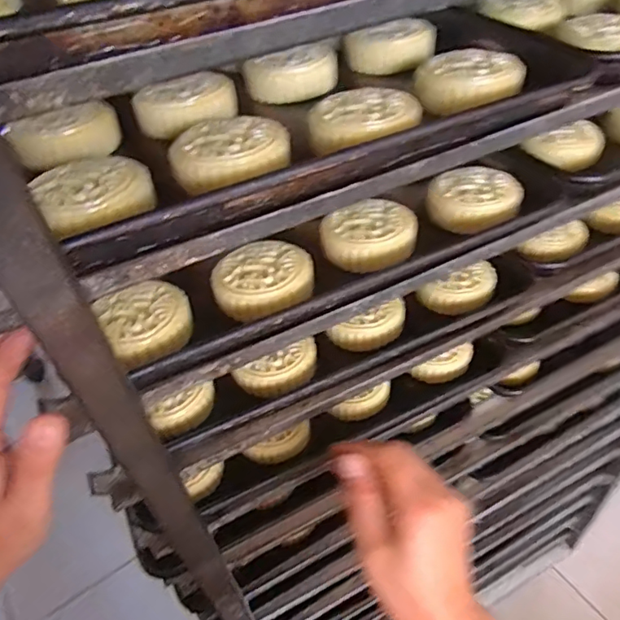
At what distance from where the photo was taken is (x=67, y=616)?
1388 millimetres

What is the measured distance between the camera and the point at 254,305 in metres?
0.362

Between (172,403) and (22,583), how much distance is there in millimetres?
1324

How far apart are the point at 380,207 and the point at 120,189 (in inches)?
8.12

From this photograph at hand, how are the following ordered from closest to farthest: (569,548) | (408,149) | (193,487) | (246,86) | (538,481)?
(408,149) < (246,86) < (193,487) < (538,481) < (569,548)

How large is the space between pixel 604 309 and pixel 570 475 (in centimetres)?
47.3

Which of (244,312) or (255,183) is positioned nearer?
(255,183)

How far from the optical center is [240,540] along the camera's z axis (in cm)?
53.2

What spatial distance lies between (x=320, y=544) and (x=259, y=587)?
8.3 centimetres

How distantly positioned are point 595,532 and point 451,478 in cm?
103.0

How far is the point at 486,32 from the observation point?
1.478 ft

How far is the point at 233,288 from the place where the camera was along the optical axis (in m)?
0.370

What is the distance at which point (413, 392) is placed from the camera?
560 mm

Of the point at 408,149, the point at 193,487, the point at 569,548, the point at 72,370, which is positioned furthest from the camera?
the point at 569,548

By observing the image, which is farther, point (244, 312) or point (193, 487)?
point (193, 487)

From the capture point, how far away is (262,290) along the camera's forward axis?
365 millimetres

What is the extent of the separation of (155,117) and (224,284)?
132 mm

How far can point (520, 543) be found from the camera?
3.420ft

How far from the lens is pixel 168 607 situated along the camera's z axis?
55.72 inches

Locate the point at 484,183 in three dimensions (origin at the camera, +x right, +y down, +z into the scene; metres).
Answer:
(0.145, -0.105, 0.435)

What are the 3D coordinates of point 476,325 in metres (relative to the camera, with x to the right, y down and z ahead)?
(0.148, 0.014, 0.466)

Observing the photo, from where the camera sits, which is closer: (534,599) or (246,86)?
(246,86)

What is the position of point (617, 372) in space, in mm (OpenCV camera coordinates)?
(423, 86, 724)
